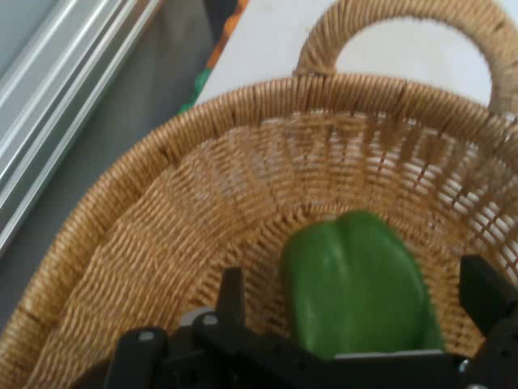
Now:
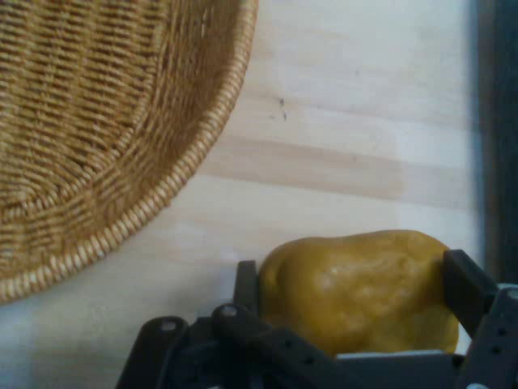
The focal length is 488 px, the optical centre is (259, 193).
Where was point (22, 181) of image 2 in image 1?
out of view
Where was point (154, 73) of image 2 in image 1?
out of view
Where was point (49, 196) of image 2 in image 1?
out of view
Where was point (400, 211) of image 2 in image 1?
out of view
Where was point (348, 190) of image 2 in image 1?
out of view
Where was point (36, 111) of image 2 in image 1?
out of view
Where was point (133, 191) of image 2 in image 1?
out of view
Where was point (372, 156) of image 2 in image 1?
out of view
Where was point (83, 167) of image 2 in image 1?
out of view
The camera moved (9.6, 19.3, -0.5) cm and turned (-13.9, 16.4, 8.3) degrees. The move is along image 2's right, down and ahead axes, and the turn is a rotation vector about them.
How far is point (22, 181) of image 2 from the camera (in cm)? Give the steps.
Same point in image 1: out of view, so can't triangulate
Depth by eye: about 24.4 cm
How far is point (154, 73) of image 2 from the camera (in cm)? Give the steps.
Same point in image 1: out of view, so can't triangulate
Depth by eye: about 26.3 cm
